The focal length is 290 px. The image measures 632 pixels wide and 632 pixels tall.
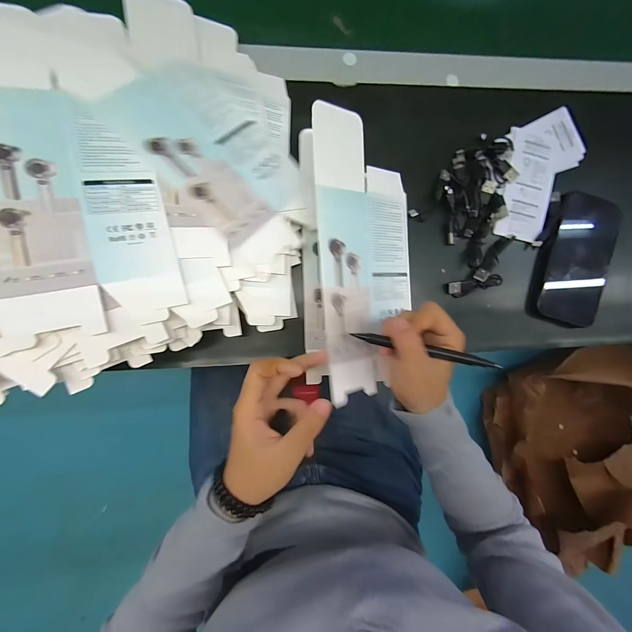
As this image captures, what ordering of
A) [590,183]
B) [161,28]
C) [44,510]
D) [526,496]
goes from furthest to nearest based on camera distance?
[44,510] → [526,496] → [590,183] → [161,28]

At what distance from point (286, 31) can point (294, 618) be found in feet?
3.296

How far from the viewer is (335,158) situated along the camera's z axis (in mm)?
270

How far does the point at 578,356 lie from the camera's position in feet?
3.705

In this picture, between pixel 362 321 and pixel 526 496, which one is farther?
pixel 526 496

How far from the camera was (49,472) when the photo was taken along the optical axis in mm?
1501

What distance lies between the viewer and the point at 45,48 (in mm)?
235

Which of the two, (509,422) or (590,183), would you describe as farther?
(509,422)

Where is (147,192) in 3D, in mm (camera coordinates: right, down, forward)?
(-142, -104, 245)

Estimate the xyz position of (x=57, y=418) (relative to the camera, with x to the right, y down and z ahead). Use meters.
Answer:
(-1.391, 0.549, 1.569)

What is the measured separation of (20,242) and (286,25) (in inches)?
31.39

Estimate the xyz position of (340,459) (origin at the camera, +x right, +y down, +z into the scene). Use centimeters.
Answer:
(3.7, 21.5, 43.8)

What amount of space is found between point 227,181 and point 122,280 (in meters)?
0.128

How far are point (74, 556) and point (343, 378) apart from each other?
6.916 ft

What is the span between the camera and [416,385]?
24.1 cm

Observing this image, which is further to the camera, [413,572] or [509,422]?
[509,422]

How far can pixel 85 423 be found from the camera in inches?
65.12

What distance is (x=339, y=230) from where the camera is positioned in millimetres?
275

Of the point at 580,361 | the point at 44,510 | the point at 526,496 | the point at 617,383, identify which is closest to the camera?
the point at 617,383

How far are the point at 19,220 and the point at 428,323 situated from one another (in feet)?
1.040

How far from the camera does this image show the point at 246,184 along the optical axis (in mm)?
278

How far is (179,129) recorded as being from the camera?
263mm

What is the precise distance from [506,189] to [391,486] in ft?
1.388
